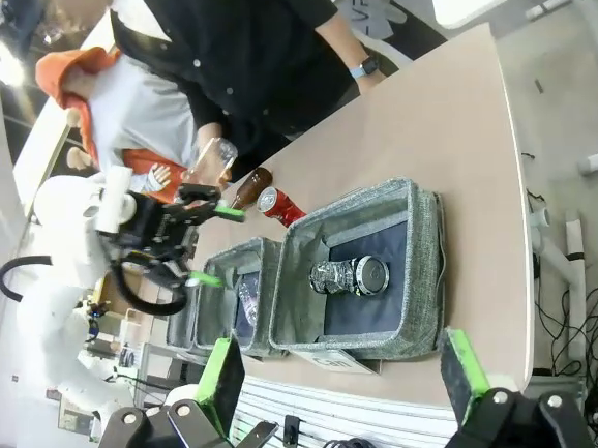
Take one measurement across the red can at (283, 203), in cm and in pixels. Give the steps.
True span ≈ 4.8 cm
Edges: (274, 218), (288, 196)
Span in the image = sqrt((288 - 274)^2 + (218 - 196)^2) = 26 px
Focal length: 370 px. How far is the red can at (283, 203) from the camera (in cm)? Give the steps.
Distance from the camera = focal length * true span / span in the image = 370 * 4.8 / 26 = 68.3 cm
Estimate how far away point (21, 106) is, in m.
3.076
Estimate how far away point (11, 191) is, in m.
3.239
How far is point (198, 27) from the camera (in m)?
0.671
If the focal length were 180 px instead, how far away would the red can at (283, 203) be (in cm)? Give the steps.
Distance from the camera = focal length * true span / span in the image = 180 * 4.8 / 26 = 33.2 cm
